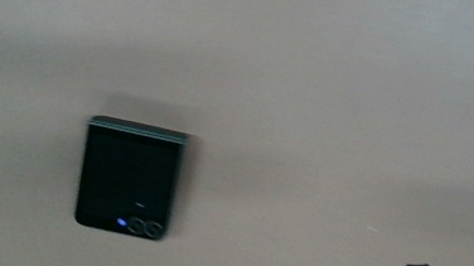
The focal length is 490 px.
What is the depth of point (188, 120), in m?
0.368
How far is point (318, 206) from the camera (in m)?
0.379
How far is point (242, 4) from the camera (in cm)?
35.6
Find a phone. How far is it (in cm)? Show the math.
Pixel: (132, 159)
Opposite edges: (116, 231), (139, 124)
Size in the image = √((139 - 116)² + (231 - 124)²) = 109 px
Real size ≈ 8.4 cm
Depth = focal length × real size / size in the image = 490 × 8.4 / 109 = 37.8 cm
